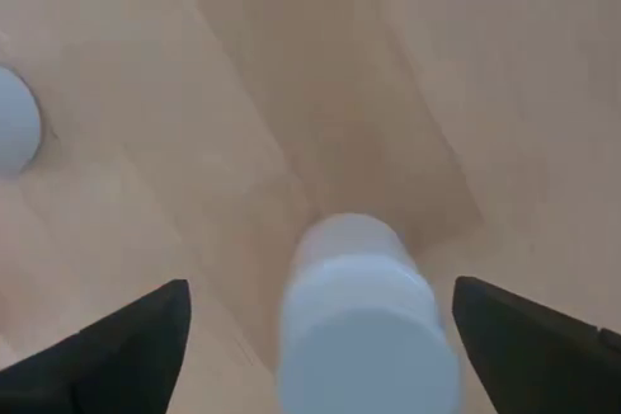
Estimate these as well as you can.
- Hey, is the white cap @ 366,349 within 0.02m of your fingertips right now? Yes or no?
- No
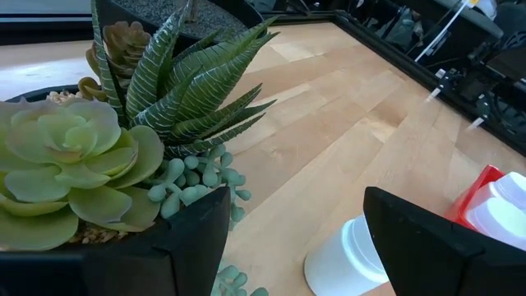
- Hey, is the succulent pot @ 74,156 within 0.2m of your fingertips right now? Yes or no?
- Yes
